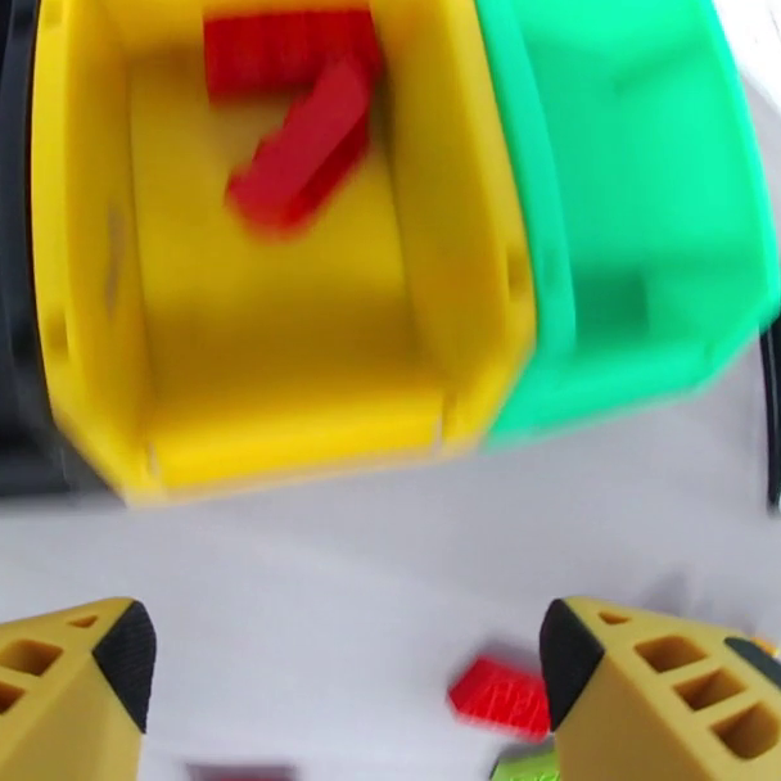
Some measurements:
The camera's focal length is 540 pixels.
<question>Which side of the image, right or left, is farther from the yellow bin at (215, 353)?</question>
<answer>right</answer>
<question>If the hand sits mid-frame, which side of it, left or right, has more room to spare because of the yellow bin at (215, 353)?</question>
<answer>right</answer>
